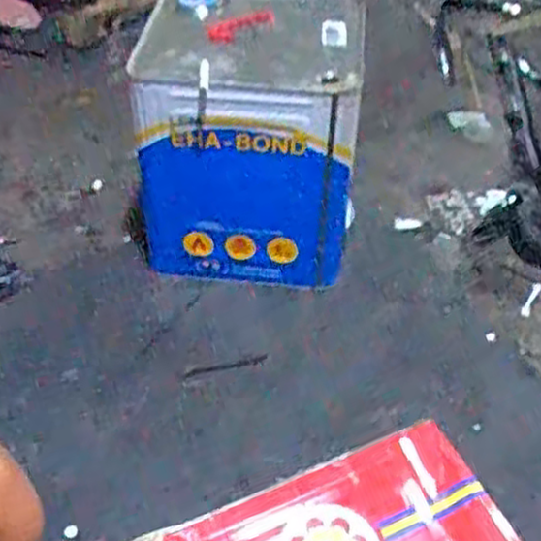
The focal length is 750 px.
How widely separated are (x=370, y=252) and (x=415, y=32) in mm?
833

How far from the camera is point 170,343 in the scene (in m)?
0.936

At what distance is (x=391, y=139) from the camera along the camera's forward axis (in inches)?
50.60

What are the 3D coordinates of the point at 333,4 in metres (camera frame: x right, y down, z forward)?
(0.073, -0.309, 0.919)

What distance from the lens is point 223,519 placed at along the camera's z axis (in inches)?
18.10

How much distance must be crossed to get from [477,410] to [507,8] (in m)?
1.021

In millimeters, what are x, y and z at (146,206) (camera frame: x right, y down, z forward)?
(-140, -70, 861)

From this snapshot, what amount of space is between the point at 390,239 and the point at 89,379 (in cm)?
42.3

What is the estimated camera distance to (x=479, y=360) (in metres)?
0.835

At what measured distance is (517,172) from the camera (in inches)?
45.54

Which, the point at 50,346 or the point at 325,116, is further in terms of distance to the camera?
the point at 50,346

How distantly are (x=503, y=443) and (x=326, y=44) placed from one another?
45.3cm

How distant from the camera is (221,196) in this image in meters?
0.846

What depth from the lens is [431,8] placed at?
1.594 meters

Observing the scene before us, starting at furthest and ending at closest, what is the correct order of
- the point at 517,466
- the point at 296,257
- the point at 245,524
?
the point at 296,257 > the point at 517,466 > the point at 245,524

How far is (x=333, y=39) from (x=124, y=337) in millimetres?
420

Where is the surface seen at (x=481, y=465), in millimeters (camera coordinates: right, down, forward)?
(208, 193, 726)

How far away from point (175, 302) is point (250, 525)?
1.591ft

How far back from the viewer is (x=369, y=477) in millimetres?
482

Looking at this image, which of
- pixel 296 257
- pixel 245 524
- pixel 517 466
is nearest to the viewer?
pixel 245 524

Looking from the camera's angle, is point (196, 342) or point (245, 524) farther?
point (196, 342)

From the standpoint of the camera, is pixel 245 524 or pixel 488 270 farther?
pixel 488 270

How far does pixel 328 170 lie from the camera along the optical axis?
0.817m
